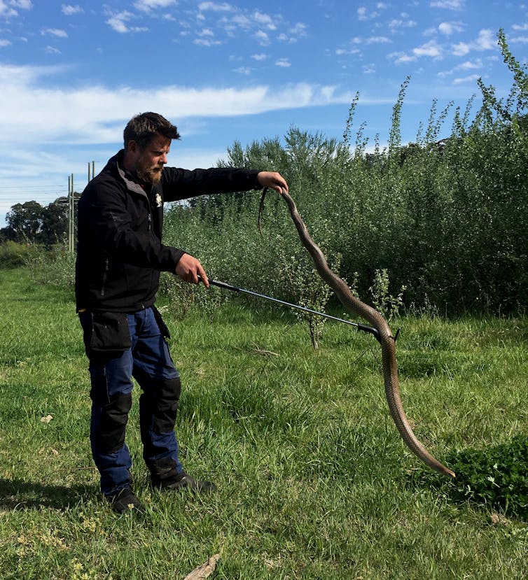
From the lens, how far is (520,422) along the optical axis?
15.6 ft

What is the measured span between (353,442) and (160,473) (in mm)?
1359

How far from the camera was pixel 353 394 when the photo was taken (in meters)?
5.48

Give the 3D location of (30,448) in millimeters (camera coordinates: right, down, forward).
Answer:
(-1828, 1244, 4555)

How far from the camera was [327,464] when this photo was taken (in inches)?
154

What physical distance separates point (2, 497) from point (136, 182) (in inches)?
87.7

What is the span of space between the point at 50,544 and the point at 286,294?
967cm

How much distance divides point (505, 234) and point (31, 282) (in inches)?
862

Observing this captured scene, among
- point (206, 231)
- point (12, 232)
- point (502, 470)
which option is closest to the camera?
point (502, 470)

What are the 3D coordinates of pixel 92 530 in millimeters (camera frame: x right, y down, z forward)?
(-965, 1352, 3268)

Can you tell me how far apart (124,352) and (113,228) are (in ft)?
2.46

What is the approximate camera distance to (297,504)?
11.2 feet

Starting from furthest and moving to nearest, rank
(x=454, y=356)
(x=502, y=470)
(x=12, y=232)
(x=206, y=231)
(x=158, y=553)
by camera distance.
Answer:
(x=12, y=232), (x=206, y=231), (x=454, y=356), (x=502, y=470), (x=158, y=553)

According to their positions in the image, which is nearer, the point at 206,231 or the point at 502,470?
the point at 502,470

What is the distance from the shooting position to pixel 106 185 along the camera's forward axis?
3.37m

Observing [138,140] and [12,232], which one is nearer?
[138,140]

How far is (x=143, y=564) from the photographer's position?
2914 mm

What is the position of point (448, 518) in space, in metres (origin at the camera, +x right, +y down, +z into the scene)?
(1.05, 1.30, 3.31)

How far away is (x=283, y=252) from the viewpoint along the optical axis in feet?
31.1

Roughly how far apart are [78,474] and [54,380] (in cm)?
279

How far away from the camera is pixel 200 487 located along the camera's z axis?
364 centimetres

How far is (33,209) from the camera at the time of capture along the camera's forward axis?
200 feet

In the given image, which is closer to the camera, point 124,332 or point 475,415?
point 124,332
